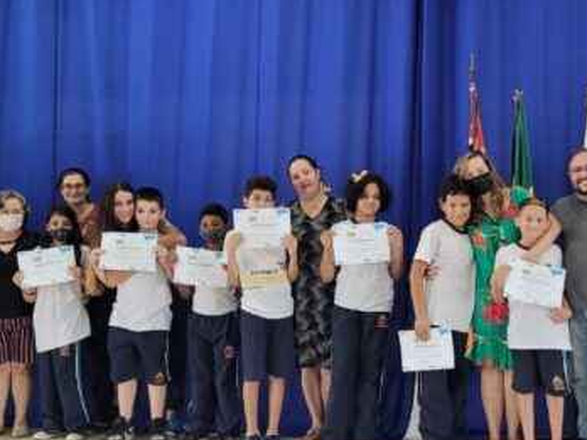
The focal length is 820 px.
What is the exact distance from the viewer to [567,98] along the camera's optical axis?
13.5 feet

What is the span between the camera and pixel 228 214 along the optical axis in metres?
4.70

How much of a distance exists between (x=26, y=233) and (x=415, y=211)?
205 cm

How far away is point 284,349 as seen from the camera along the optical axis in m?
3.94

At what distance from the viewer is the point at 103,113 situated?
16.7ft

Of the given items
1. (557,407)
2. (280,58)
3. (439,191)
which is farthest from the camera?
(280,58)

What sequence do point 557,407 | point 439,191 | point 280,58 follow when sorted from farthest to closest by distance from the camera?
point 280,58, point 439,191, point 557,407

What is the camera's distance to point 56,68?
523cm

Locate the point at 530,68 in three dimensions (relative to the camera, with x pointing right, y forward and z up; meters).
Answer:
(1.25, 4.22, 0.81)

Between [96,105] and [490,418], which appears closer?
[490,418]

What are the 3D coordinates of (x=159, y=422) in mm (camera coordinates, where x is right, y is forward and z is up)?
(-637, 4202, -991)

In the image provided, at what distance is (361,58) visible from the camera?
454 cm

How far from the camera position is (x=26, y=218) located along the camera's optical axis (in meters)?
4.73

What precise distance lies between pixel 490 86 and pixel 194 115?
1.71 meters

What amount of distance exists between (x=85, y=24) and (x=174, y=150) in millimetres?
980

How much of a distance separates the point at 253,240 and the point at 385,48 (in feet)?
4.65

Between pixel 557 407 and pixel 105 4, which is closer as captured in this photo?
pixel 557 407

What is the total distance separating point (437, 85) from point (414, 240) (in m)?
0.86

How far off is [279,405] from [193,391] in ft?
1.60

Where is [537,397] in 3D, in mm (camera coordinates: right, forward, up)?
(1251, 4090, -919)

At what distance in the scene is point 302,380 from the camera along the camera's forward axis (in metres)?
4.11

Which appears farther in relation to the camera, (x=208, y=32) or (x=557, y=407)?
(x=208, y=32)

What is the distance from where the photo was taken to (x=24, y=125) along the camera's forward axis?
5264mm
